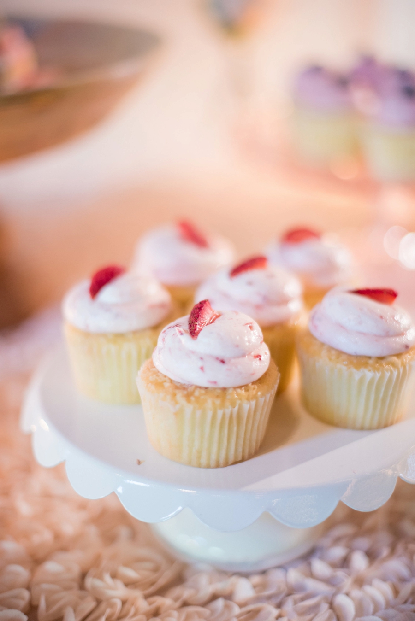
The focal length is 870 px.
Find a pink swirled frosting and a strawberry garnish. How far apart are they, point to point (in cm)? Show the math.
Pink swirled frosting: at (212, 353), depth ≈ 39.9 cm
Strawberry garnish: at (378, 294), depth ≈ 43.3 cm
Gap across the image ≈ 8.7 cm
Depth gap = 43.3 - 39.9 = 3.4 cm
Distance = √(gap across the image² + depth gap²) = √(8.7² + 3.4²) = 9.3 cm
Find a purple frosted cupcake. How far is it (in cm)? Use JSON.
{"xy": [323, 116], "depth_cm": 70.8}
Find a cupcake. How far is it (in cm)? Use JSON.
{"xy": [208, 388], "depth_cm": 40.3}
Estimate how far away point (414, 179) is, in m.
0.652
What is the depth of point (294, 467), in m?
0.398
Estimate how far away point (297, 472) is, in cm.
39.4
